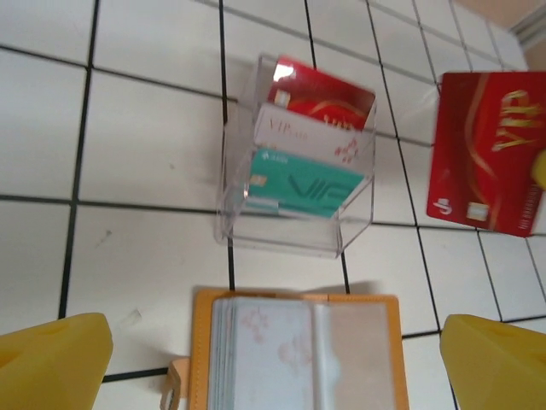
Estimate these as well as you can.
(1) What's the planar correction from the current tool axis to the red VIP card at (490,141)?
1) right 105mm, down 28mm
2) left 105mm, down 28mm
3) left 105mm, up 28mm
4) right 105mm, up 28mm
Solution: 4
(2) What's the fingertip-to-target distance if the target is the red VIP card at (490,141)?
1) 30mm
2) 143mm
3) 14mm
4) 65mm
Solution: 2
